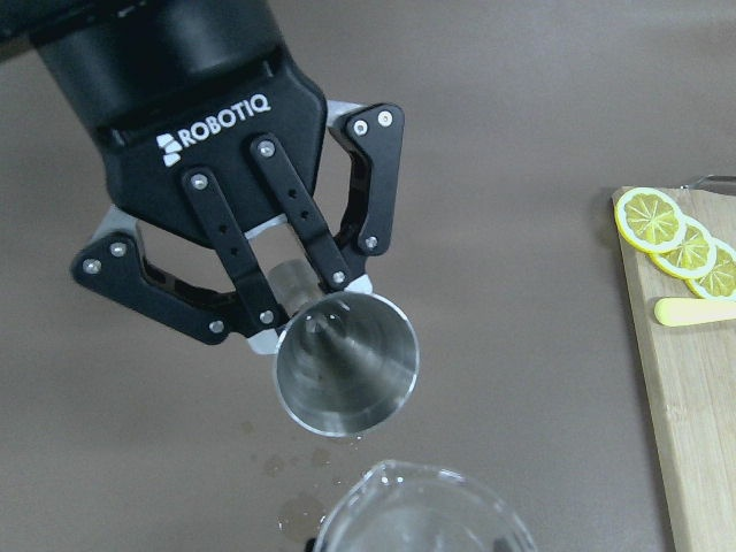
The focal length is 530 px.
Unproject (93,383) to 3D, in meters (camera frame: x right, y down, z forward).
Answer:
(-0.180, 0.071, 0.347)

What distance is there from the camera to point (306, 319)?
202 millimetres

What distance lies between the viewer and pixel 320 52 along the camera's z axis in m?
0.45

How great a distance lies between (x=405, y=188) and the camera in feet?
1.41

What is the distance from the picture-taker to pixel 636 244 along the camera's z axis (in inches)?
16.54

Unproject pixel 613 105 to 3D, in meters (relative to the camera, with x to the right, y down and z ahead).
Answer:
(0.225, -0.156, 0.490)

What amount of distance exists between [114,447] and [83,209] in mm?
167

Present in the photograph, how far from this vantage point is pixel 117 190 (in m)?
0.18

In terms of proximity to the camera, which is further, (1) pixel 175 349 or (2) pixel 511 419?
(2) pixel 511 419

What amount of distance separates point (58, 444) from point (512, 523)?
0.988 feet

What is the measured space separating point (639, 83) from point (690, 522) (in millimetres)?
381

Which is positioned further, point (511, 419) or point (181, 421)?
point (511, 419)

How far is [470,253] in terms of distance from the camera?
421 millimetres

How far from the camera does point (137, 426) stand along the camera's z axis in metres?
0.34

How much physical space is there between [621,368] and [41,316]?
421 mm

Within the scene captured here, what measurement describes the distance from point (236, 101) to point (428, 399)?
26.0 cm

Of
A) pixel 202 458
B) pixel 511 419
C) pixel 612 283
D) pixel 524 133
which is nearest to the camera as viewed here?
pixel 202 458

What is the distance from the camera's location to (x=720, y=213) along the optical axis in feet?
1.48

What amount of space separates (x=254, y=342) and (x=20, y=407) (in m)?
0.22

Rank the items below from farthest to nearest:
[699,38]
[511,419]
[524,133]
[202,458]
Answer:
[699,38] > [524,133] > [511,419] > [202,458]

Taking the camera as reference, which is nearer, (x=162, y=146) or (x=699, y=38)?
(x=162, y=146)

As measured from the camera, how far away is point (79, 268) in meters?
0.18

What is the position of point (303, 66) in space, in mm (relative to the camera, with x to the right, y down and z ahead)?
(-55, -175, 446)
